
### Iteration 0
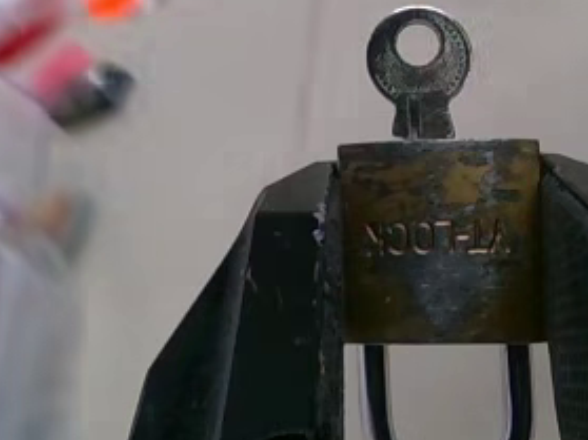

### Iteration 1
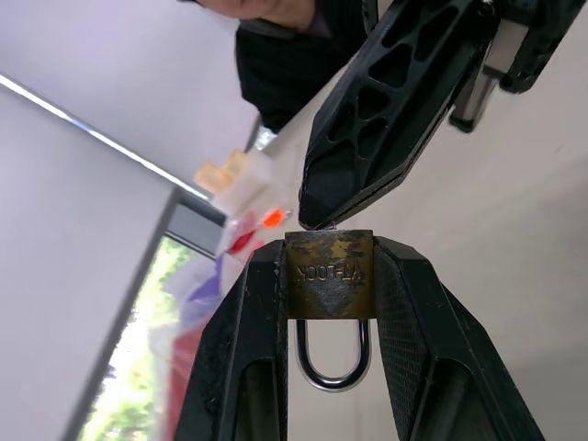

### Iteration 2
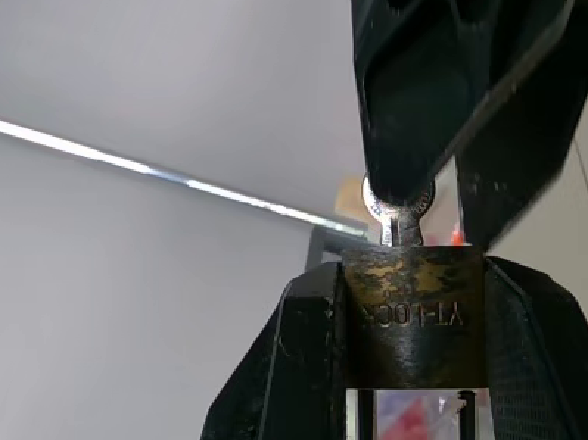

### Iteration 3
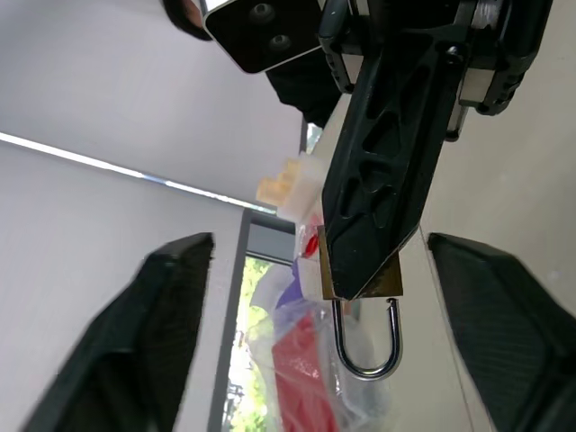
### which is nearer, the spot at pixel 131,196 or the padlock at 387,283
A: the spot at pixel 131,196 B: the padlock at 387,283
B

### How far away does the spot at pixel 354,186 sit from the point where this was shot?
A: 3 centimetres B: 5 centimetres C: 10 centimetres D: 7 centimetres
C

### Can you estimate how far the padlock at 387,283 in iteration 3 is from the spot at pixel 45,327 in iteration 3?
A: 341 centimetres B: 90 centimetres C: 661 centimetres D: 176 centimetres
B

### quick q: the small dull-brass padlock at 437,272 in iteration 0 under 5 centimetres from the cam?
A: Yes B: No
B

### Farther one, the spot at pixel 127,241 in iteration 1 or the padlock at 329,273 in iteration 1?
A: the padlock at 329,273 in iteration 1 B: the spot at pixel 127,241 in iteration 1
B

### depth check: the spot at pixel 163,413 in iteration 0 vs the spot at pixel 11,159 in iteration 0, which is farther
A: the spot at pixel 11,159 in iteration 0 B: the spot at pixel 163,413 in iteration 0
A

